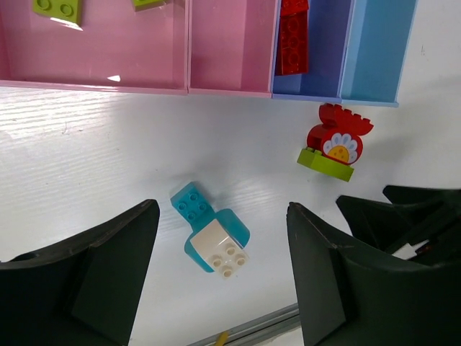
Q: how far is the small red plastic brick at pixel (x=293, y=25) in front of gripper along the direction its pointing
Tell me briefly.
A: Roughly 221 mm.
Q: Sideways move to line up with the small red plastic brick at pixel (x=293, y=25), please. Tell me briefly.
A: Roughly 69 mm right.
